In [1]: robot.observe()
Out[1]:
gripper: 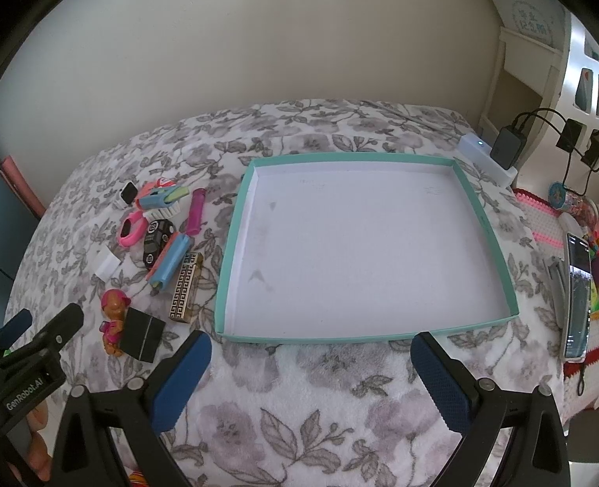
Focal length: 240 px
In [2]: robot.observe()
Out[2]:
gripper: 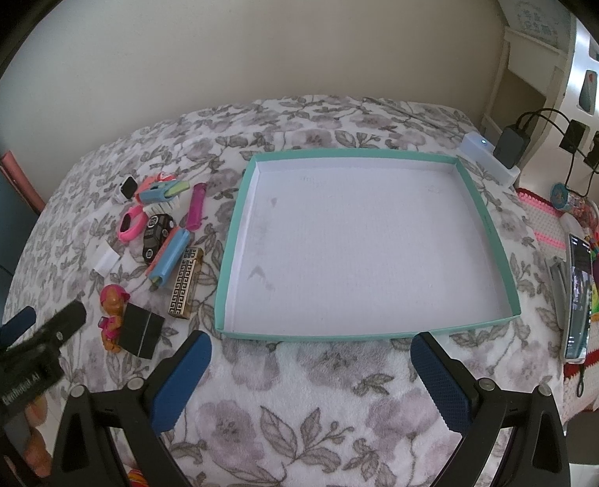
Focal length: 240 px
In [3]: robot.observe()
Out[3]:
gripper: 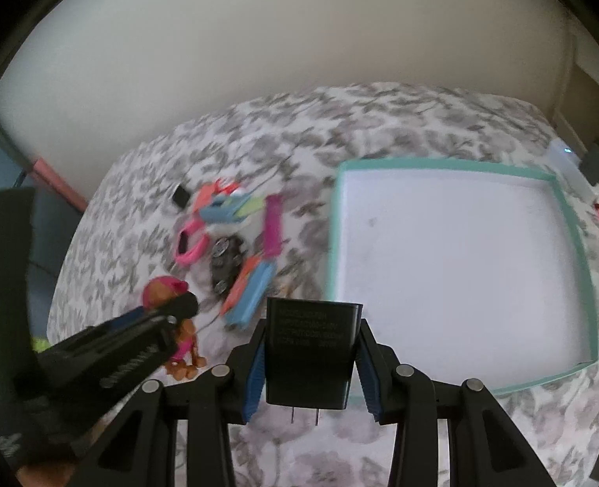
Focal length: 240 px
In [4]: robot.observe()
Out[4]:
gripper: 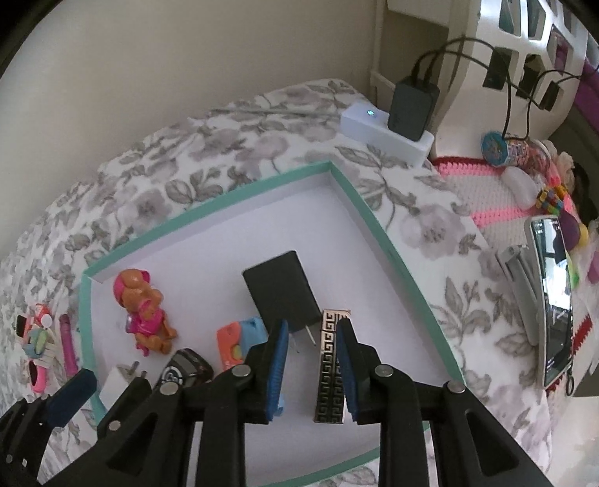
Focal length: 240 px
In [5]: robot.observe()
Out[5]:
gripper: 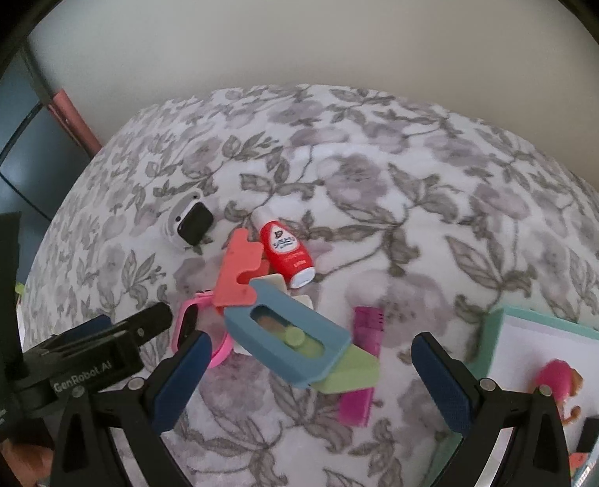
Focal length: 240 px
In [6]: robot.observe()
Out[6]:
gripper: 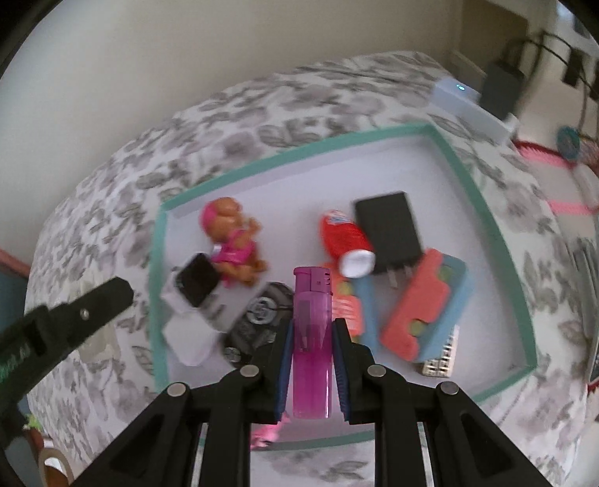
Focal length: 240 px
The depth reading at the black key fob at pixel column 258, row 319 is 15.2 cm.
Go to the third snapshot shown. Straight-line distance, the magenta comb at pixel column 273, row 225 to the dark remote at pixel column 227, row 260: 6.4 cm.
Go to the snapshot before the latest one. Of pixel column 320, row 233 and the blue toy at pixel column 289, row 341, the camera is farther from pixel column 320, row 233.
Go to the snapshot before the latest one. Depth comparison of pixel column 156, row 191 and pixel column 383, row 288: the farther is pixel column 156, row 191.
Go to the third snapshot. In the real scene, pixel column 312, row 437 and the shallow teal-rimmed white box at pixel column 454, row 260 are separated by 20.9 cm, point to point.
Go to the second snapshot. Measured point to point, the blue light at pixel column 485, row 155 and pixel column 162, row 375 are 46.5 cm apart.
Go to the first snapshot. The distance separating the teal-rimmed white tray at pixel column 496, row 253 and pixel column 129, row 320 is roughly 41.0 cm.
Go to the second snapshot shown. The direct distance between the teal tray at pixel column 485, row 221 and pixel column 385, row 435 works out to 25.5 cm.
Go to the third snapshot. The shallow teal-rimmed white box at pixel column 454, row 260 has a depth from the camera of 19.5 cm.
